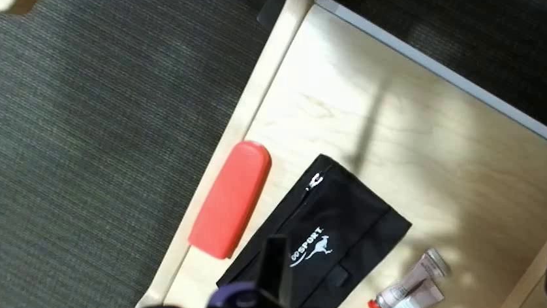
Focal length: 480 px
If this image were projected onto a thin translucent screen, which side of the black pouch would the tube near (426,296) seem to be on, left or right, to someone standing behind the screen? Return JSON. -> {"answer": "left"}
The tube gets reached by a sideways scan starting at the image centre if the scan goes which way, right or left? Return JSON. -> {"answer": "right"}
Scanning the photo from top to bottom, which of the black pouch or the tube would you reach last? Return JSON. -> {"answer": "the tube"}
